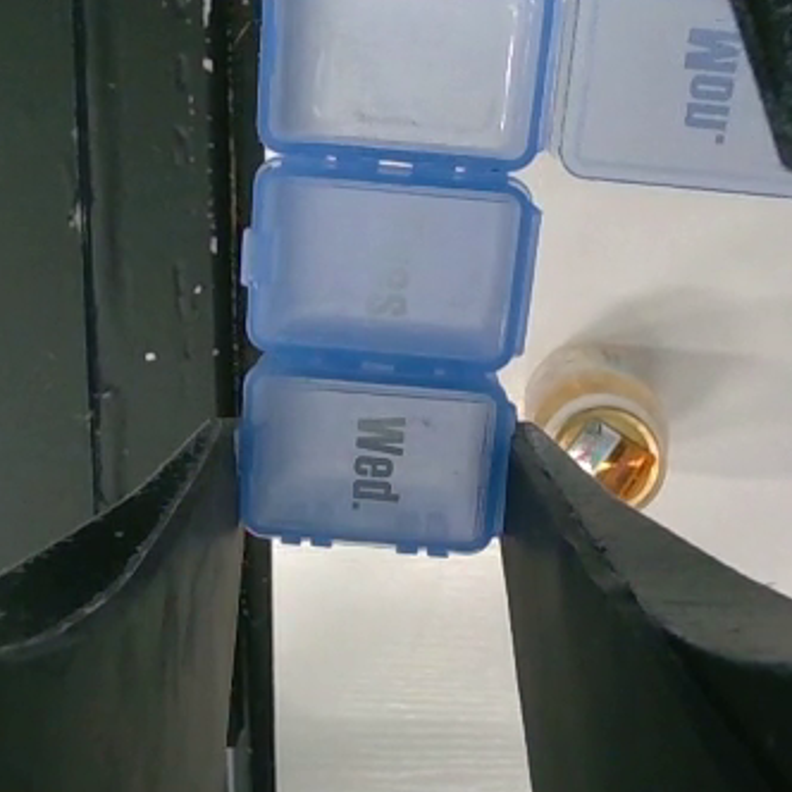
The lid at column 390, row 268 is approximately 3 cm in width.
Going straight from the bottle at column 588, row 397 to the lid at column 390, row 268 covers 19 cm.
In real life, the lid at column 390, row 268 is about 4 cm long.
The distance between the lens and the bottle is 31 cm.
The lid at column 390, row 268 lies at roughly 13 cm from the camera.
